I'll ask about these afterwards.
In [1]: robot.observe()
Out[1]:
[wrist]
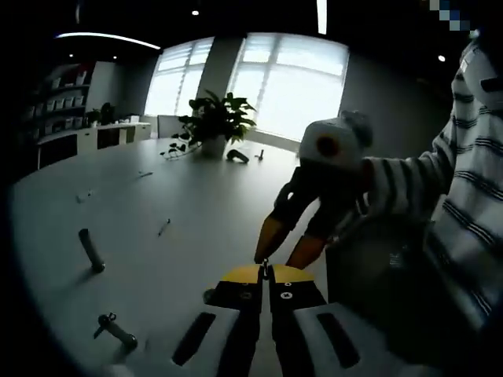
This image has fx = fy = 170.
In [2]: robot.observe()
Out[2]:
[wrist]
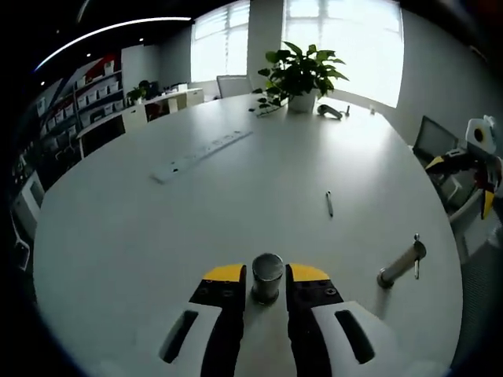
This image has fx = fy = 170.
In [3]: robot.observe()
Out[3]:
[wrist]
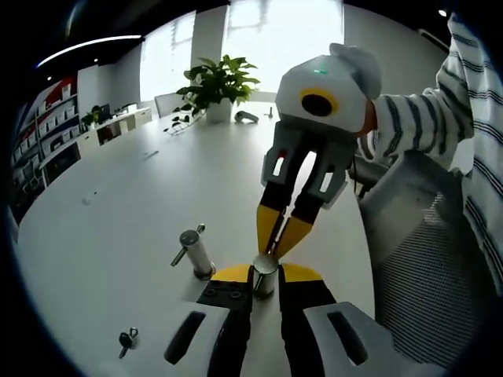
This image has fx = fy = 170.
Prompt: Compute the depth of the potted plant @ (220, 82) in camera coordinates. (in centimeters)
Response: 65 cm

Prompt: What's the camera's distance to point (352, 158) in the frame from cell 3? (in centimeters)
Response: 13 cm

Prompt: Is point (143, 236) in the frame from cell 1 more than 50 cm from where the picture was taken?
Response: no

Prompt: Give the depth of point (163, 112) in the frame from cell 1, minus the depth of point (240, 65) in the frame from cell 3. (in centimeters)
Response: 229 cm

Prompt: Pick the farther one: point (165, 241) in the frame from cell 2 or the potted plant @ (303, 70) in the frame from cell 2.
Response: the potted plant @ (303, 70) in the frame from cell 2

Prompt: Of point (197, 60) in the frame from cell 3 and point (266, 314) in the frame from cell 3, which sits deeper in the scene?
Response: point (197, 60) in the frame from cell 3

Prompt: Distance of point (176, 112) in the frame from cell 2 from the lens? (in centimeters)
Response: 73 cm

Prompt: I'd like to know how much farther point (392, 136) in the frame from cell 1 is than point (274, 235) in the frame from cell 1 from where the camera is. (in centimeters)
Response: 168 cm

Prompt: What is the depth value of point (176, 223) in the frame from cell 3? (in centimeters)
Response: 23 cm

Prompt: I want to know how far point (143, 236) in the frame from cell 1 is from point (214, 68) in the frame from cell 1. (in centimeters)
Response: 310 cm

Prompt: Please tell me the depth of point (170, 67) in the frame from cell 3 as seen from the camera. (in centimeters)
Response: 225 cm

